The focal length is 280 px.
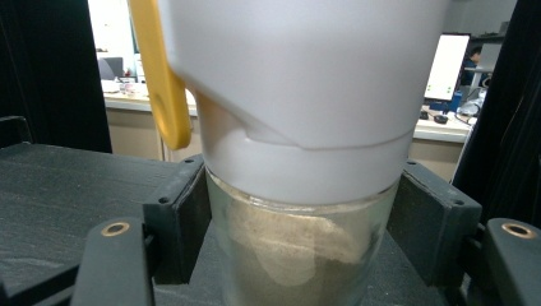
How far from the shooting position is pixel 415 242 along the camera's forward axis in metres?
0.083

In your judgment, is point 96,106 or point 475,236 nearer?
point 475,236

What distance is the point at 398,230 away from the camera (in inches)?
3.58

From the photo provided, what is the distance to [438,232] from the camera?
0.074 m

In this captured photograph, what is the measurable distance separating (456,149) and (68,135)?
1731 millimetres

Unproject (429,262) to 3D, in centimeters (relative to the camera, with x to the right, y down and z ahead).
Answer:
(4.5, 3.1, 7.8)

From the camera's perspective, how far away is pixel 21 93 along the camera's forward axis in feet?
3.647

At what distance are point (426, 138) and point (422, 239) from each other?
4.171ft

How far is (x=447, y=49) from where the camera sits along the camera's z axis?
170.3 cm

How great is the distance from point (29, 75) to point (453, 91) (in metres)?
2.228

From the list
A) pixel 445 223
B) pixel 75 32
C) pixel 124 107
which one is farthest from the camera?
pixel 124 107

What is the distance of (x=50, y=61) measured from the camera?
1.144 m

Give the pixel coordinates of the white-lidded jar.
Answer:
(300, 191)

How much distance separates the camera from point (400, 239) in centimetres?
9.1

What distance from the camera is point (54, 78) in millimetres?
1164

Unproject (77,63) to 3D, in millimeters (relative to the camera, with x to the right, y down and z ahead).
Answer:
(-821, -382, 1169)

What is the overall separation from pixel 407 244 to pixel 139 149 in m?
1.739

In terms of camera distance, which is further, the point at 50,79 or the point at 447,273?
the point at 50,79
